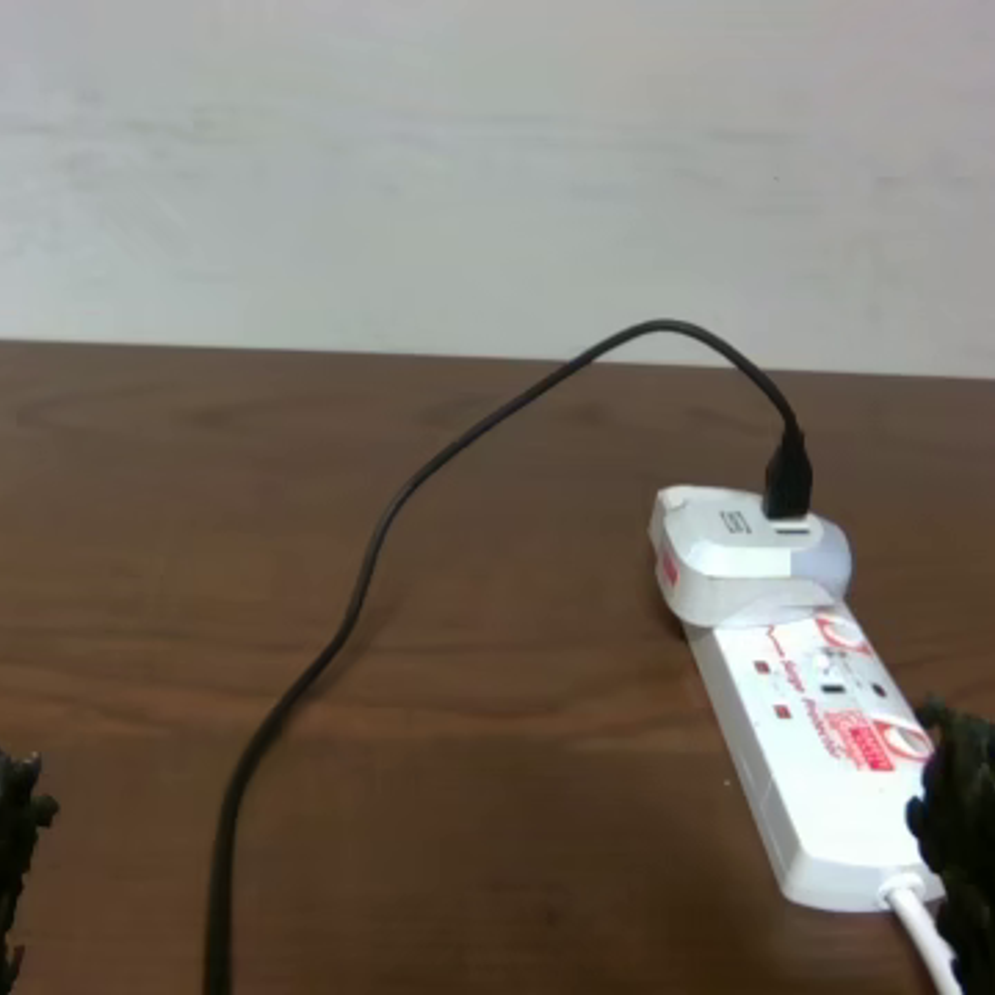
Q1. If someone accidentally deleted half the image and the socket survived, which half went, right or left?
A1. Left.

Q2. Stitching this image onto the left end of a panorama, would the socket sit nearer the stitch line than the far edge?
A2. Yes.

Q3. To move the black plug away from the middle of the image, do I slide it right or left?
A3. Right.

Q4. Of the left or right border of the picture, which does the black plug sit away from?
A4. Left.

